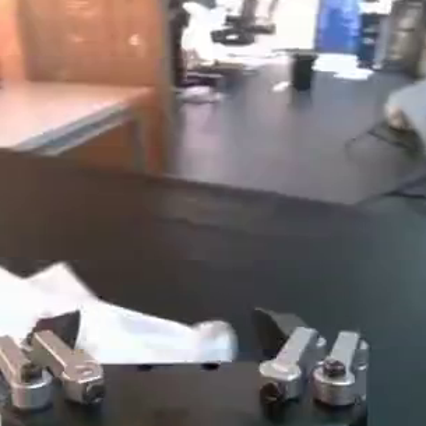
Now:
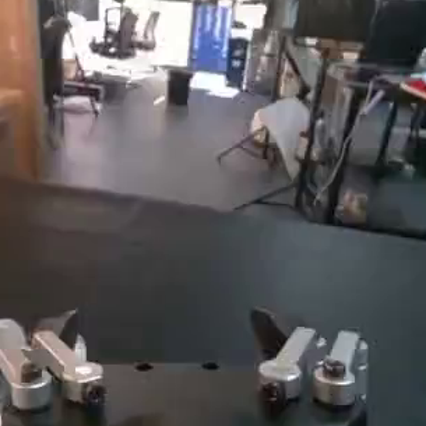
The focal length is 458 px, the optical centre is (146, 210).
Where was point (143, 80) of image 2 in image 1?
[264, 66]
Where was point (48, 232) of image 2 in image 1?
[186, 226]
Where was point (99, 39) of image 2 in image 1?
[219, 27]
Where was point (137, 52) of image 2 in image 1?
[259, 37]
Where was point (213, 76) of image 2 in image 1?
[341, 57]
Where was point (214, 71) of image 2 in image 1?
[343, 52]
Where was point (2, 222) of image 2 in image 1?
[144, 216]
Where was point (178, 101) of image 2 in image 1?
[300, 86]
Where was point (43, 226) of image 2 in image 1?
[181, 220]
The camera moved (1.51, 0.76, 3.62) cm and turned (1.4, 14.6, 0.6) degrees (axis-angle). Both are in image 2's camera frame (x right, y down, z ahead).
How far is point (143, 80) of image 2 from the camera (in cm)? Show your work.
Same point in image 1: (264, 66)
Lens distortion: small
With the camera's turn undone = (264, 66) rotated by (-1.4, -14.6, -0.6) degrees = (143, 82)
Disparity in y = 82 - 80 = 2 px, too small to triangulate
Depth by eye ≈ 624.8 cm
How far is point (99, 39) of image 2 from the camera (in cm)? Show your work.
Same point in image 1: (219, 27)
Lens distortion: small
With the camera's turn undone = (219, 27) rotated by (-1.4, -14.6, -0.6) degrees = (100, 41)
Disparity in y = 41 - 39 = 2 px, too small to triangulate
Depth by eye ≈ 612.4 cm
